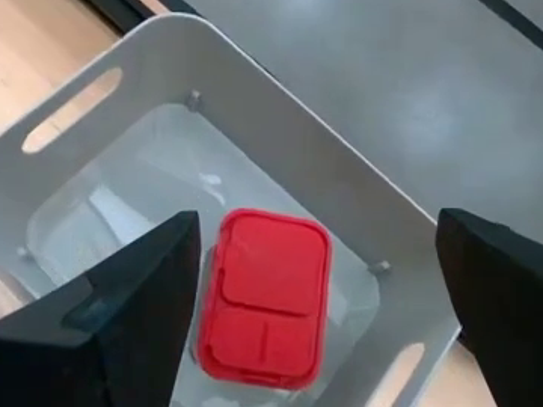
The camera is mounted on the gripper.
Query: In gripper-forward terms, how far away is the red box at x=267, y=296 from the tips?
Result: Approximately 0.062 metres.
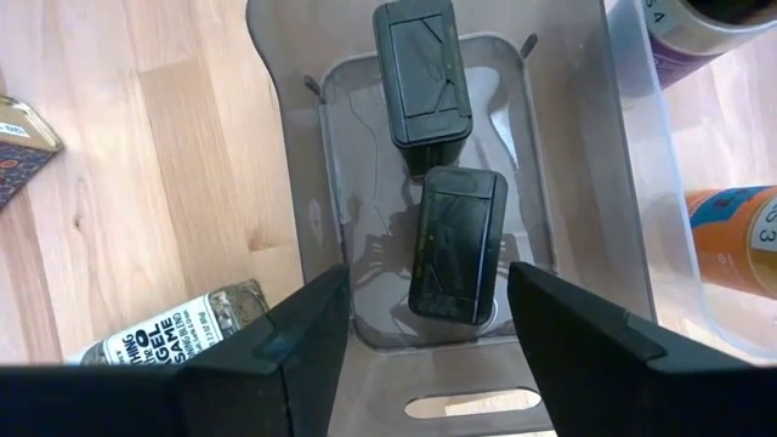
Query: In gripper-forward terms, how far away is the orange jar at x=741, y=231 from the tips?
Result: Approximately 0.044 metres.
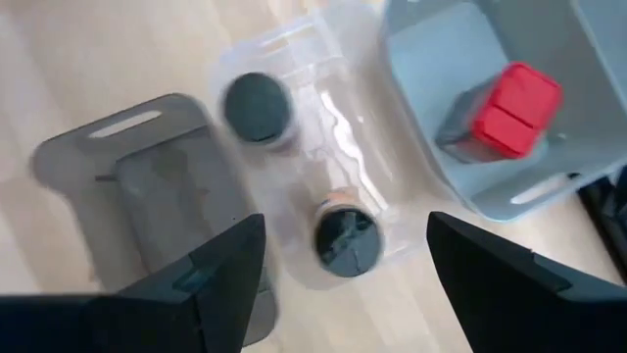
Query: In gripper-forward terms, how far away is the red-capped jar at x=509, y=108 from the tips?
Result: Approximately 0.140 metres.
